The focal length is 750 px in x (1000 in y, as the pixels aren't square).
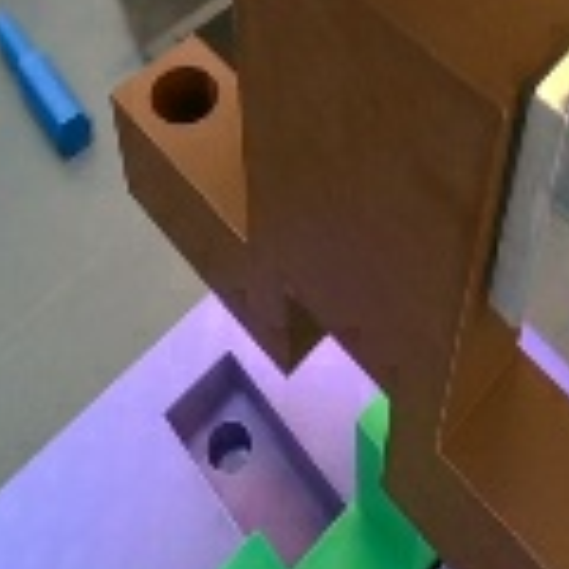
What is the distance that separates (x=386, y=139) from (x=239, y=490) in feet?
0.65

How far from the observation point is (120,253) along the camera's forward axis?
41.1cm

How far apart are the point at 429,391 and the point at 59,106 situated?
0.34 meters

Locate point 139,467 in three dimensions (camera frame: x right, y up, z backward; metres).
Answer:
(-0.056, -0.053, -0.293)

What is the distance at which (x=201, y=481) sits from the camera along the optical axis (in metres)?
0.29

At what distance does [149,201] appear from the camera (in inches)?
9.24

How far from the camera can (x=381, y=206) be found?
0.14 meters

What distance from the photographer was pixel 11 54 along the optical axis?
18.41 inches

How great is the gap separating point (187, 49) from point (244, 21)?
0.08 m

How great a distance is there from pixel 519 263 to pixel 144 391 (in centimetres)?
21.0

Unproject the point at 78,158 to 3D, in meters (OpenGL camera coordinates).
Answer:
(-0.120, 0.055, -0.445)

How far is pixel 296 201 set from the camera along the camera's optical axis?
0.538ft

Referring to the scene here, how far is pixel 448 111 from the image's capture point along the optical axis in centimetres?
11.6

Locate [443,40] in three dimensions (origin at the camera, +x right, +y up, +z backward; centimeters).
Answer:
(2.5, 2.9, -11.5)

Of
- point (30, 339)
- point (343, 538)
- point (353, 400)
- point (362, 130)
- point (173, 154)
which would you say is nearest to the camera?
point (362, 130)

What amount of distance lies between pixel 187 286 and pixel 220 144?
19.0 centimetres

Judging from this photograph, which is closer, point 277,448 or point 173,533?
point 173,533

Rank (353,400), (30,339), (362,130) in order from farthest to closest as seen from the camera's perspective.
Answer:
(30,339)
(353,400)
(362,130)

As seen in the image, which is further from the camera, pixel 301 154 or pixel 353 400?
pixel 353 400

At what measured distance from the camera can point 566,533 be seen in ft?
0.50

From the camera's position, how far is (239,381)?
0.32 metres

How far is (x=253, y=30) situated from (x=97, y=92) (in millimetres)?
341

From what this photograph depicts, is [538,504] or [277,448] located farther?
[277,448]
